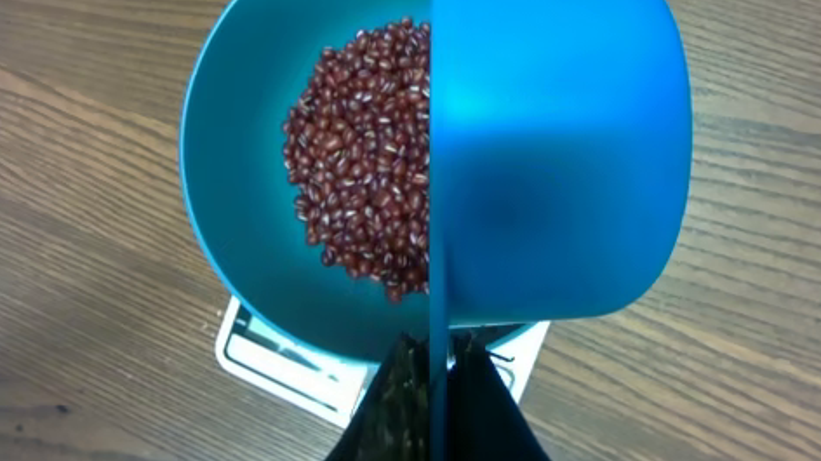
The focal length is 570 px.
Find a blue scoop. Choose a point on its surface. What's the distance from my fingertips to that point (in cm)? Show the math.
Where the fingertips would meet: at (451, 369), depth ≈ 9.5 cm
Blue scoop: at (559, 77), depth ≈ 9.2 cm
Ahead = object depth - fingertip depth = 9.2 - 9.5 = -0.3 cm
Right of the fingertips ≈ 1.7 cm
Down from the fingertips ≈ -4.9 cm
Distance = √(ahead² + right² + down²) = √((-0.3)² + 1.7² + (-4.9)²) = 5.2 cm
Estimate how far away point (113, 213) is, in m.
0.318
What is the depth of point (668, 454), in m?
0.274
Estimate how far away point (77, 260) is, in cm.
31.7
